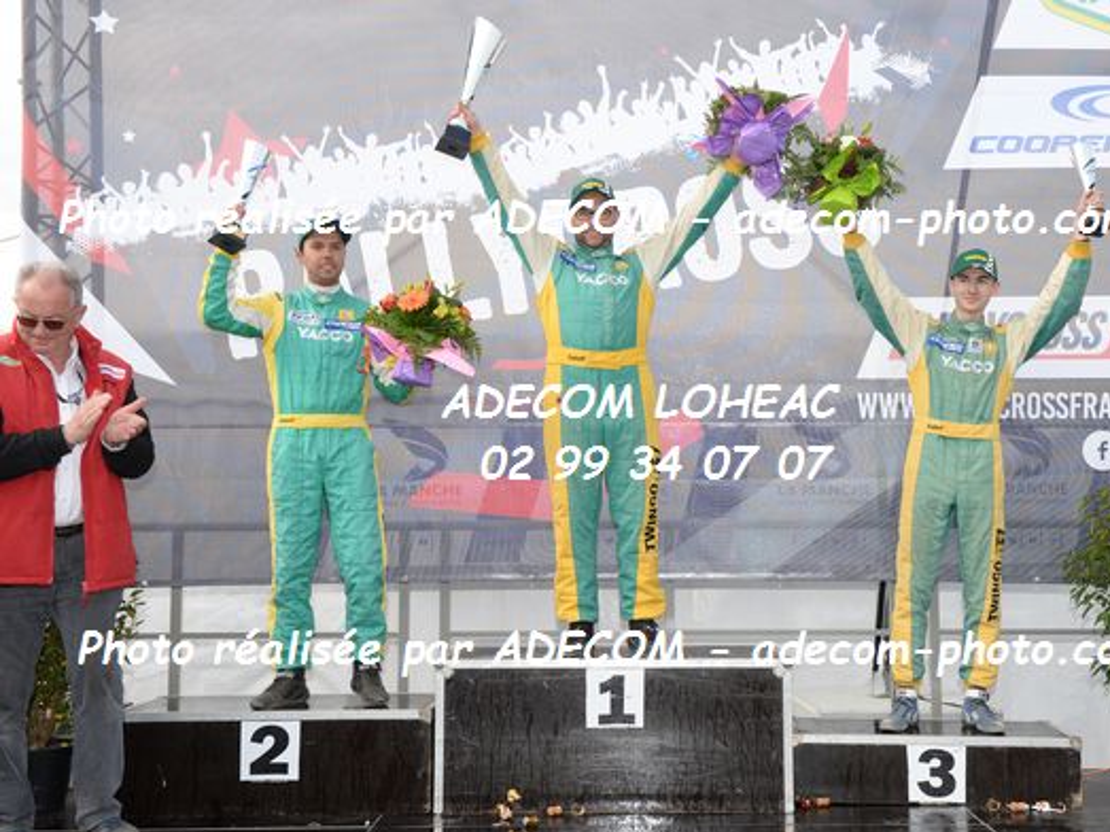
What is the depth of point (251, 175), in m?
4.690
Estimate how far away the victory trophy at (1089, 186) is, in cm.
475.0
